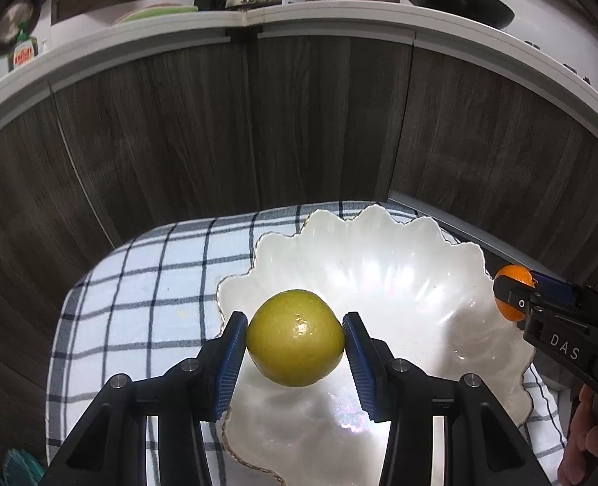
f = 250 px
1. Find the depth of pixel (x=102, y=245).
Options: 0.190 meters | 0.381 meters
0.381 meters
2. Find the depth of pixel (x=469, y=127).
Options: 0.328 meters | 0.163 meters
0.328 meters
3. Find the depth of pixel (x=165, y=57).
Options: 0.466 meters | 0.226 meters | 0.325 meters
0.325 meters
4. Find the depth of pixel (x=276, y=394).
Options: 0.317 meters | 0.177 meters
0.177 meters
